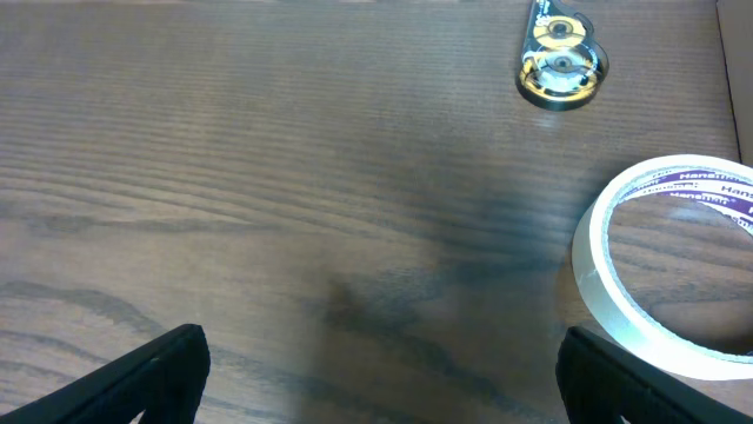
- For the next grasp on the white tape roll, shift left or shift right? Tell me briefly.
- My answer: right.
- Give me the depth of the white tape roll. Tell me briefly.
- About 168mm from the camera.
- In this picture, how far from the camera is the black-and-yellow correction tape dispenser? Tell me briefly.
- That's 212mm.
- To center the black-and-yellow correction tape dispenser on the gripper's axis, what sideways and vertical motion is required? Tell me briefly.
- That's 104mm right and 53mm up.
- Tell me whether the hand should shift up or down, as the wrist camera sees it, to point at the white tape roll. Tell me briefly.
- Go up.
